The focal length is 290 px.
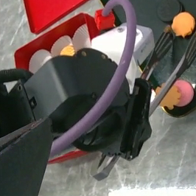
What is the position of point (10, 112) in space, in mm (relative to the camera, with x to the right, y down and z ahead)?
(-71, 12, 252)

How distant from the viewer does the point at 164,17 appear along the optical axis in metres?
0.50

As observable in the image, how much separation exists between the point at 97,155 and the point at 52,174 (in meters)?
0.13

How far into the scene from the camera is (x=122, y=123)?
33.4cm

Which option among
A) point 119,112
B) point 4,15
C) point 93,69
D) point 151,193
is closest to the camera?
point 93,69

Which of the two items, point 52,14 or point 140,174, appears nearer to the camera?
point 140,174

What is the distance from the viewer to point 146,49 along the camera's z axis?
1.033 ft

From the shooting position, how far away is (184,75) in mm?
475

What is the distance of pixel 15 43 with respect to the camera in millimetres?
743

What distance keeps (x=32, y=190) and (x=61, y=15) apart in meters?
0.57

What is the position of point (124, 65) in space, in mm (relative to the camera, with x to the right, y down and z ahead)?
(19, -23, 207)

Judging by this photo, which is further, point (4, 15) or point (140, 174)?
point (4, 15)

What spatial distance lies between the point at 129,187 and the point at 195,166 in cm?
13.2

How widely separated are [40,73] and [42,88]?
11 millimetres

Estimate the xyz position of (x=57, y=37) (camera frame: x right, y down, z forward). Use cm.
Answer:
(-8.3, -12.6, 61.6)

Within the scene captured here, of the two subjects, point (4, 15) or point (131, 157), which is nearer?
point (131, 157)

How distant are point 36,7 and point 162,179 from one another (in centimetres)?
49.1

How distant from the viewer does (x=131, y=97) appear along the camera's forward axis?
327 millimetres

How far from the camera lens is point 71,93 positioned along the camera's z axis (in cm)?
20.3

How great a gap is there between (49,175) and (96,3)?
377mm

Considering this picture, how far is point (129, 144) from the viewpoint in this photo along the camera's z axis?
0.35m

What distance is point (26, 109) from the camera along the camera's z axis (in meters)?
0.23

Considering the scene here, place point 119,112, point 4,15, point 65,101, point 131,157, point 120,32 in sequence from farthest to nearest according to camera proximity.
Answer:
1. point 4,15
2. point 131,157
3. point 119,112
4. point 120,32
5. point 65,101
